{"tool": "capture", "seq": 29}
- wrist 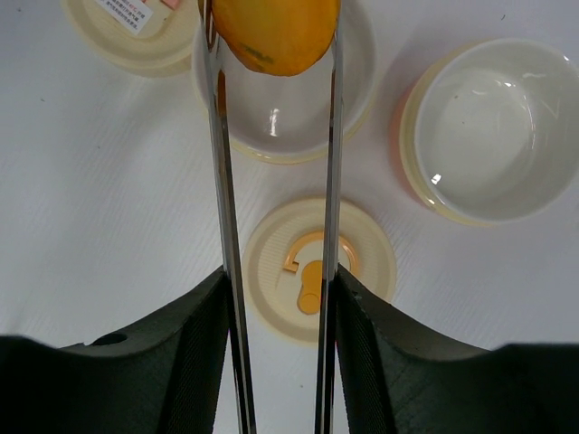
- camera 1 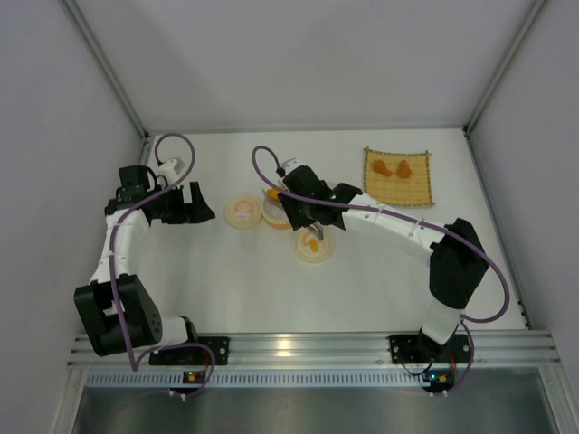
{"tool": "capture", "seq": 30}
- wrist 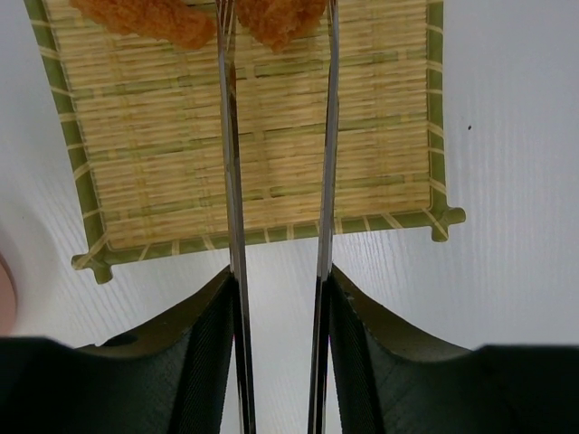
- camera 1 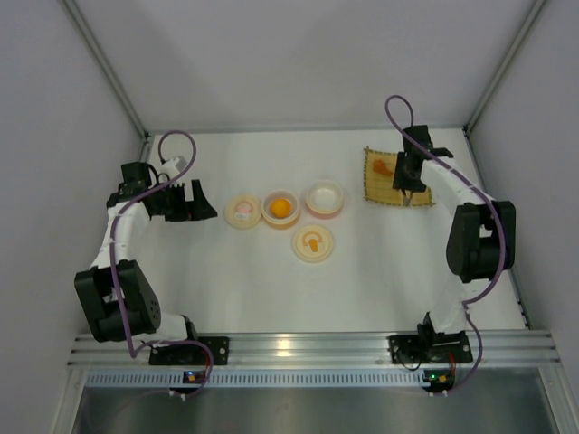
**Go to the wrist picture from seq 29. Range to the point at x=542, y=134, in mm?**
245

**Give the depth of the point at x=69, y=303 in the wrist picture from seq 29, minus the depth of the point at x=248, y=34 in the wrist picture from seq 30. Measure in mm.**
99

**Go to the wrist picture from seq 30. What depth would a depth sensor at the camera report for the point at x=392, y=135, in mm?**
204

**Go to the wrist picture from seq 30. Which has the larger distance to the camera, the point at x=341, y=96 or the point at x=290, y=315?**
point at x=290, y=315

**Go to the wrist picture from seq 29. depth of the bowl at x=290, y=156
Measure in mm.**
216

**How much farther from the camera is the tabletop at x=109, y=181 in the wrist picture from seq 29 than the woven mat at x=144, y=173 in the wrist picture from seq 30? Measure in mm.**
68

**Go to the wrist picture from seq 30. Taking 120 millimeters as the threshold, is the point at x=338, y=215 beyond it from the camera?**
Yes.

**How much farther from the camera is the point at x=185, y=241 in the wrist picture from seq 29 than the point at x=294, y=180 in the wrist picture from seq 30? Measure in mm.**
67

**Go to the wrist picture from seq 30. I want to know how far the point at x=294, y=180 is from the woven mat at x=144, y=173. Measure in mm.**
86

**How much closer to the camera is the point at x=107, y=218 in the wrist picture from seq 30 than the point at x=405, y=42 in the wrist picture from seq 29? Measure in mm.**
52

